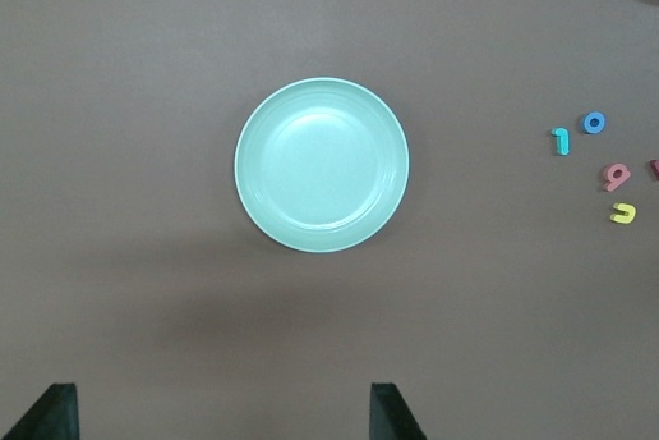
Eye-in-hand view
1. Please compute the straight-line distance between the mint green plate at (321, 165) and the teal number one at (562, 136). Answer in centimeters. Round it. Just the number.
29
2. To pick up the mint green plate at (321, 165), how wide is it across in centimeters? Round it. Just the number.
19
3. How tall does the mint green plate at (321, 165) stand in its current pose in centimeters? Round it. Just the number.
2
